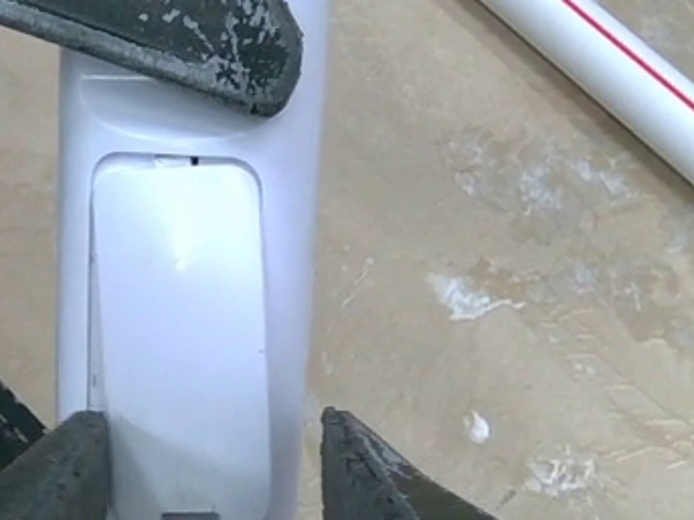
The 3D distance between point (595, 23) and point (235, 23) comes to 23.1 cm.
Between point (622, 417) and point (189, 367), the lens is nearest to point (189, 367).
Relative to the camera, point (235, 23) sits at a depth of 12.7 cm.
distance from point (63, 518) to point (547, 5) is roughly 28.4 cm
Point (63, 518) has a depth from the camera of 9.5 cm.
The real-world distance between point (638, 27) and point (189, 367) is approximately 27.9 cm.
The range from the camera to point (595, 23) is 32.7 cm.
